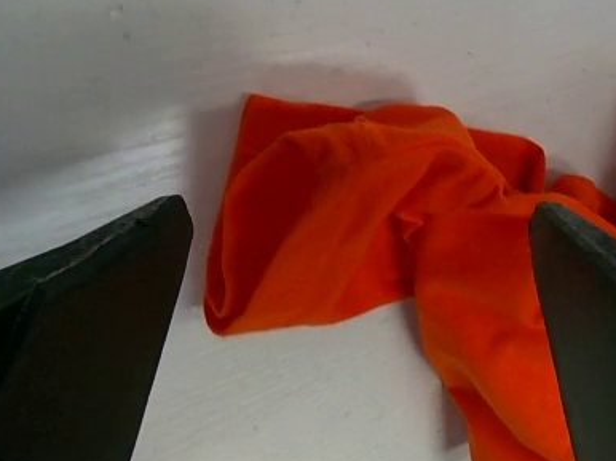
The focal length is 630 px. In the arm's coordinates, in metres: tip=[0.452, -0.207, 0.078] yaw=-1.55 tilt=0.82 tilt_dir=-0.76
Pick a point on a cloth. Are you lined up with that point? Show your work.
Cloth: at (353, 209)
Spot straight below the gripper: (296, 176)
Error right in the picture ≈ 0.015 m
Error up in the picture ≈ -0.012 m
Picture right, in the arm's axes = (cos(yaw), sin(yaw)) = (cos(-1.55), sin(-1.55)) = (0.021, -1.000)
Picture up, in the arm's axes = (-sin(yaw), cos(yaw)) = (1.000, 0.021)
Move = error right × picture right + error up × picture up = 0.015 × (0.021, -1.000) + (-0.012) × (1.000, 0.021) = (-0.012, -0.015) m
Target = tip + move = (0.452, -0.207) + (-0.012, -0.015) = (0.440, -0.222) m
Distance to move = √((-0.012)² + (-0.015)²) = 0.019 m
Lined up (within 0.02 m)? 0.019 < 0.02, so yes
